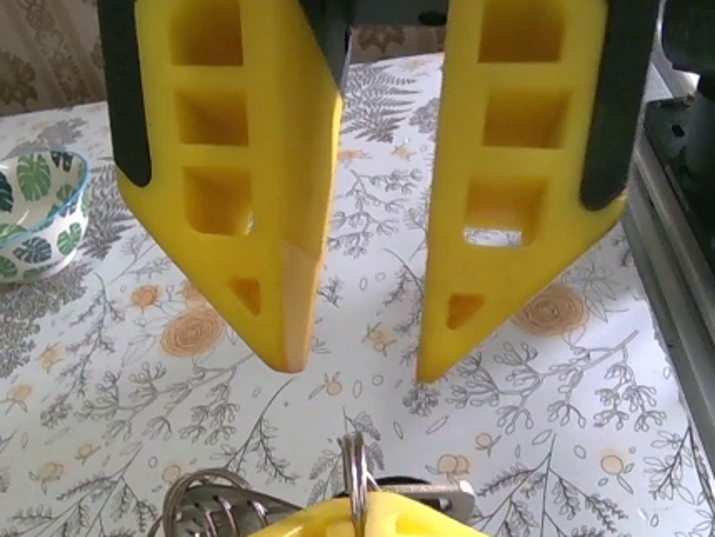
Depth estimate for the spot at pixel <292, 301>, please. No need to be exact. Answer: About 10cm
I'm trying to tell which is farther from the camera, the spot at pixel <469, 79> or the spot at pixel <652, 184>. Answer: The spot at pixel <652, 184>
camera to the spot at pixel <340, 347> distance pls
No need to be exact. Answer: About 35cm
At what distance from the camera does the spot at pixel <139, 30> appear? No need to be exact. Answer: About 9cm
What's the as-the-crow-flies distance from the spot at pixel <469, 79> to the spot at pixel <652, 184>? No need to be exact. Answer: About 37cm
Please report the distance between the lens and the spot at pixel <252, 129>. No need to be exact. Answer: About 9cm
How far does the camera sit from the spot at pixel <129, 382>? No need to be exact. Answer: About 36cm
